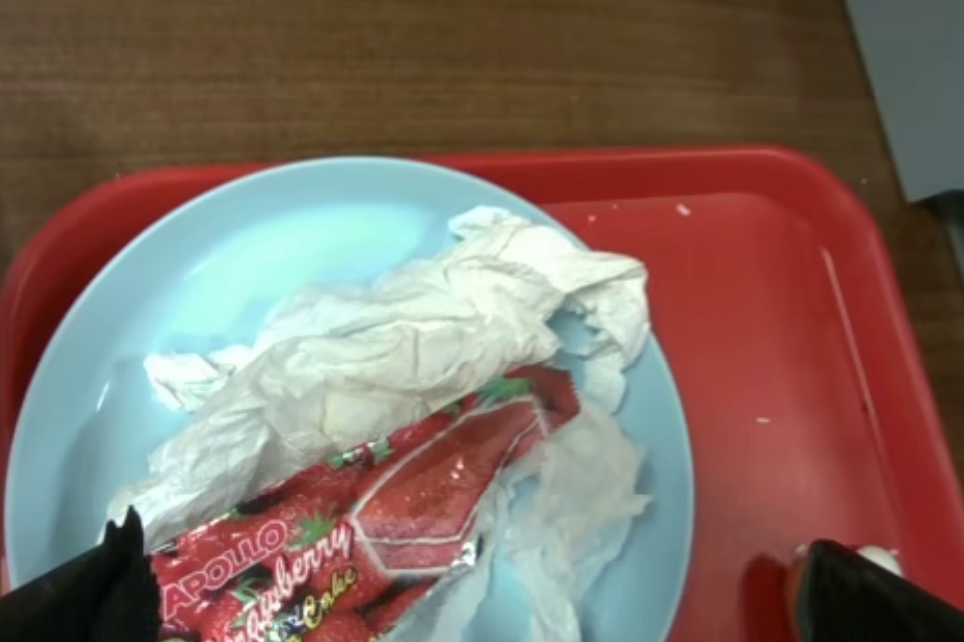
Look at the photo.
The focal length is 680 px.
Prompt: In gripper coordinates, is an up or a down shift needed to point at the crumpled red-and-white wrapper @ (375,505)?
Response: Down.

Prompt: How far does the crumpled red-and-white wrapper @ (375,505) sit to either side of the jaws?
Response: Left: 2.5 cm.

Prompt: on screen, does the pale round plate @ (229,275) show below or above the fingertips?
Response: Above.

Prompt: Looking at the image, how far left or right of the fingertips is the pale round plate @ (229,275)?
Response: Left: 7.1 cm.

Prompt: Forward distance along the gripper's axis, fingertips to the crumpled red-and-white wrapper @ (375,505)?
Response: 6.6 cm.

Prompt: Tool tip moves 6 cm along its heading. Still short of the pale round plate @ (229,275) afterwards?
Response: Yep.

